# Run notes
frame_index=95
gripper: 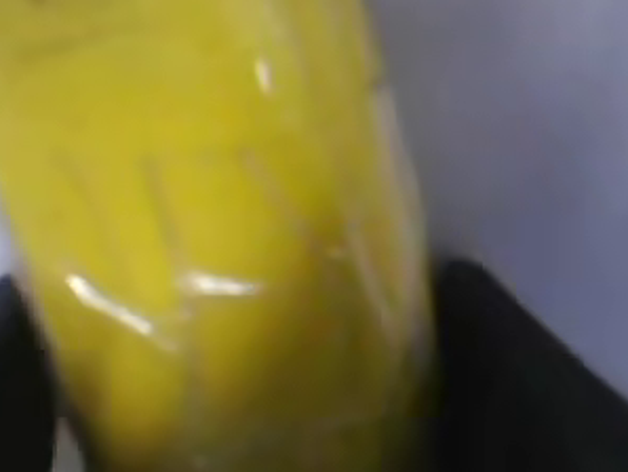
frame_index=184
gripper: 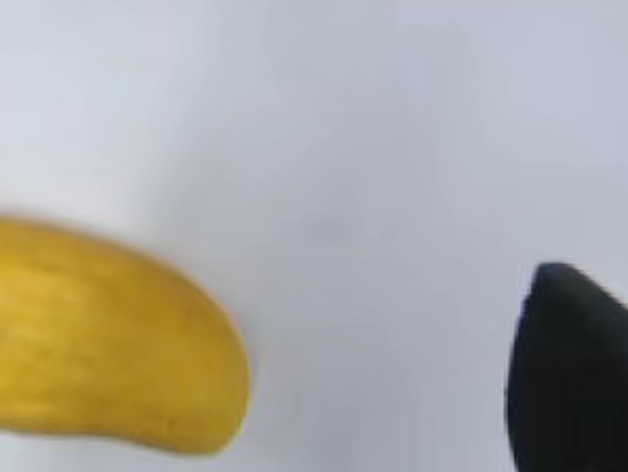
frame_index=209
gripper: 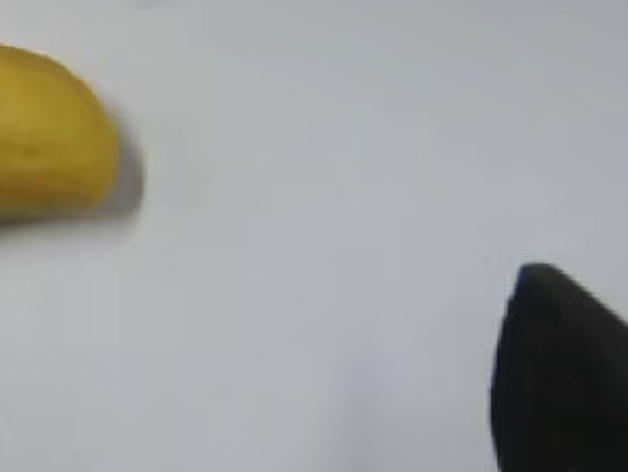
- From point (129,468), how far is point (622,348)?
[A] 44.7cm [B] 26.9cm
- [B]
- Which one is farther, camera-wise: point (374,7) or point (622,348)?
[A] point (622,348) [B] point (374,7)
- [B]
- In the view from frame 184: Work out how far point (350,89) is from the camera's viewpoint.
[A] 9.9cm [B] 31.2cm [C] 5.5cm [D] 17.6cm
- [B]
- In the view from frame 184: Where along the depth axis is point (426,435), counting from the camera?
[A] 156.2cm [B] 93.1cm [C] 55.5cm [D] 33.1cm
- [D]
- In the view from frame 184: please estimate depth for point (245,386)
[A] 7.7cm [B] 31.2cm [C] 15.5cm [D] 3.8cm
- [B]
